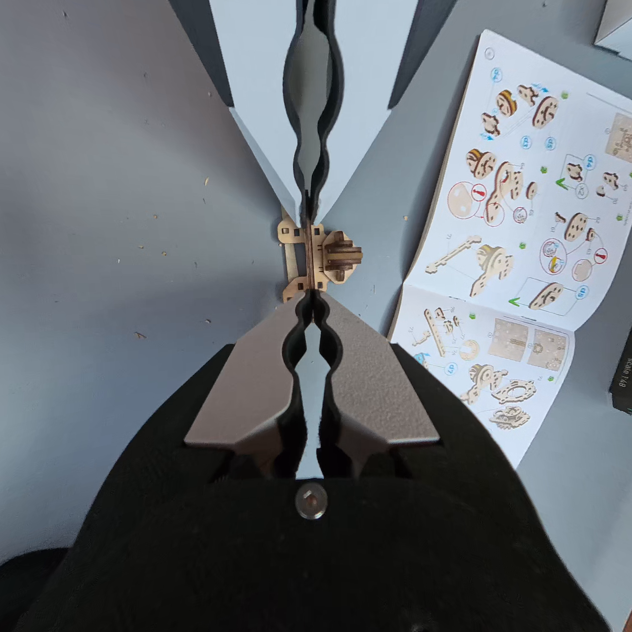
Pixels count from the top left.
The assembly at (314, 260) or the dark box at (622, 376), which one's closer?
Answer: the assembly
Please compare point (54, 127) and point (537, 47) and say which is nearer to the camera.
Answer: point (54, 127)
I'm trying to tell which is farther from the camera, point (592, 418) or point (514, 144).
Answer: point (592, 418)
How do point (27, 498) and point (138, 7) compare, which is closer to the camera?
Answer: point (138, 7)
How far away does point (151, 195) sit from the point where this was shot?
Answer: 15.1 centimetres
